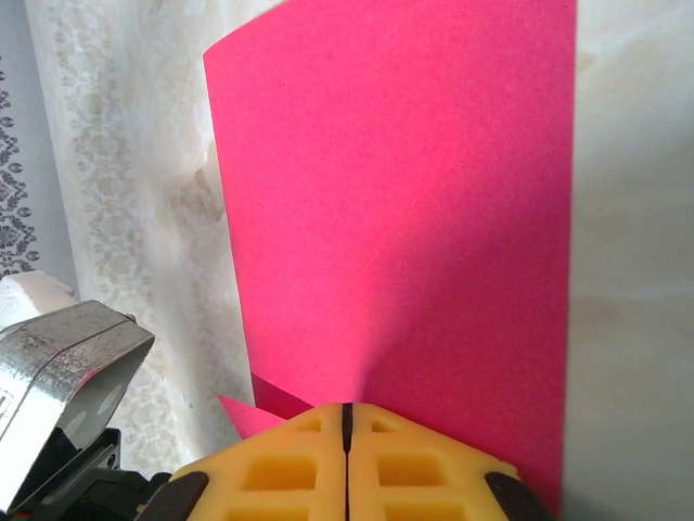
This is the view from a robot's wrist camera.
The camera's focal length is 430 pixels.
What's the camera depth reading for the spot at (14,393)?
About 98 mm.

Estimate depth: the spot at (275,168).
Estimated at 111 mm.

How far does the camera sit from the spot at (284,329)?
Close to 122 mm.

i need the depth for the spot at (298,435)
Roughly 75 mm from the viewpoint.

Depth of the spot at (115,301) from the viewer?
348 mm from the camera.

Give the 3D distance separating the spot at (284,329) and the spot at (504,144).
Approximately 82 mm.

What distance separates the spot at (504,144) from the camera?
I'd estimate 61 mm.

